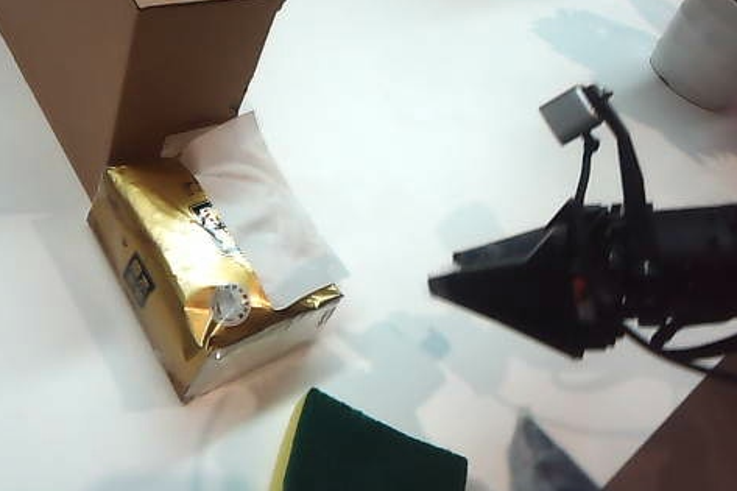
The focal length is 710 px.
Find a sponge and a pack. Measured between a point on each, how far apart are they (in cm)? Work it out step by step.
Sponge: pixel (384, 469), depth ≈ 39.1 cm
Pack: pixel (204, 276), depth ≈ 39.3 cm
Difference across the image ≈ 14.5 cm
Depth difference = 39.3 − 39.1 = 0.2 cm
Straight-line distance = √(difference across the image² + depth difference²) = √(14.5² + 0.2²) = 14.5 cm
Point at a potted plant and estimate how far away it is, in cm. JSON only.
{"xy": [726, 16], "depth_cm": 81.4}
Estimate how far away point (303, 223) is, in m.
0.46
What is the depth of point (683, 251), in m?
0.34
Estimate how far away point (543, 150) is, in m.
0.71
